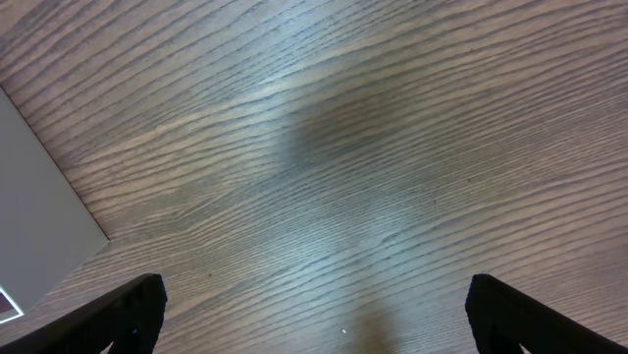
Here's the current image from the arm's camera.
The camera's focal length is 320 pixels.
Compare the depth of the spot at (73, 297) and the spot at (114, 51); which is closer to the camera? The spot at (114, 51)
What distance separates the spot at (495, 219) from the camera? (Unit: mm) Around 279 mm
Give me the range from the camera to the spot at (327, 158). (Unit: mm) Around 265 mm
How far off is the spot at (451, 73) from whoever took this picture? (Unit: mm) Around 239 mm
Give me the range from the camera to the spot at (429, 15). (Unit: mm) Around 226 mm
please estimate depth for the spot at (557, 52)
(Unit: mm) Around 231 mm
